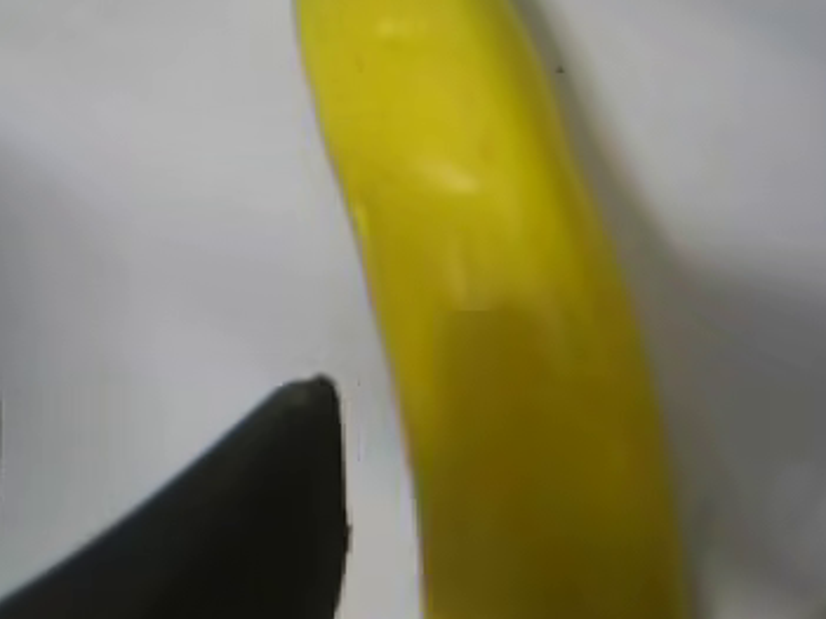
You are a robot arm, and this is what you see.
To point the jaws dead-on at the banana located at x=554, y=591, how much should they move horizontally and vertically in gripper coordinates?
Left 0.7 cm / down 3.1 cm.

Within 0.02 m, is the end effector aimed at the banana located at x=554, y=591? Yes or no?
No.

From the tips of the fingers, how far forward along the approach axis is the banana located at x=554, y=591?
2.1 cm.

